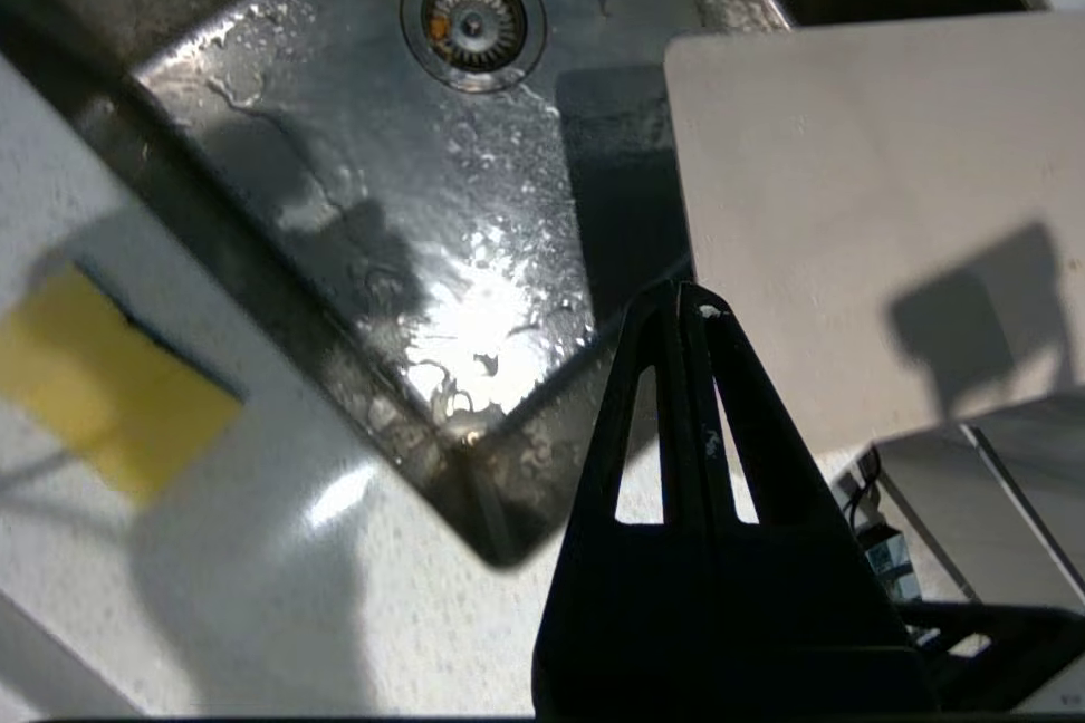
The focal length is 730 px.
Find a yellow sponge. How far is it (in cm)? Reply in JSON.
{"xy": [95, 383], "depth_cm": 30.7}
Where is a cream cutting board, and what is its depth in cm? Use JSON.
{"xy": [909, 211], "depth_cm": 45.9}
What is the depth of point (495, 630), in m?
0.382
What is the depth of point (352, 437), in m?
0.357
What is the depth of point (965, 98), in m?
0.472
